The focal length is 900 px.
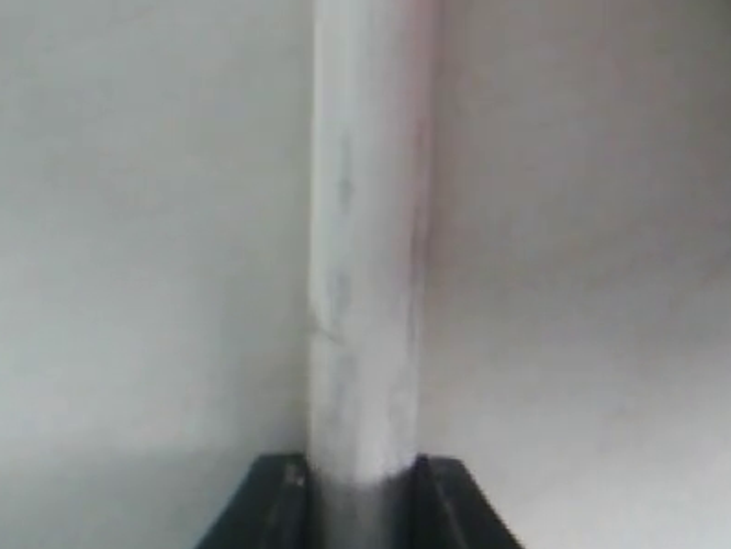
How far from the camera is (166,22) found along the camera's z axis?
10.8 cm

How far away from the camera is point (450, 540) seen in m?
0.09

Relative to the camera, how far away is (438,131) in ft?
0.37

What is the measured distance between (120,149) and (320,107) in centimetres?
2.5

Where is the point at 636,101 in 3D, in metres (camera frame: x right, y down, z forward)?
(0.034, -0.021, 0.113)

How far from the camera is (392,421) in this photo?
0.382 feet

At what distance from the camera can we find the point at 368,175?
11.1cm

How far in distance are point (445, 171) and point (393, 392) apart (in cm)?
2.9

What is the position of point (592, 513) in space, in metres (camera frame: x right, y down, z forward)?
(0.032, 0.033, 0.127)

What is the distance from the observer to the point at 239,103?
11.1cm

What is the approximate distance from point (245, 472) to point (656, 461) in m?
0.06

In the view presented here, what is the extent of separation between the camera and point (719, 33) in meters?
0.11

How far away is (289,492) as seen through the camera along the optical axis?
0.336 ft

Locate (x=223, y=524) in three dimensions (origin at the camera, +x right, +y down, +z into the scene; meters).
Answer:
(-0.015, 0.026, 0.095)

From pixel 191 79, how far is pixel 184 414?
4.4 cm

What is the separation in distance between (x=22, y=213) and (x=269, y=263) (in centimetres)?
3.1

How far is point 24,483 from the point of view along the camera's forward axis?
0.12 m
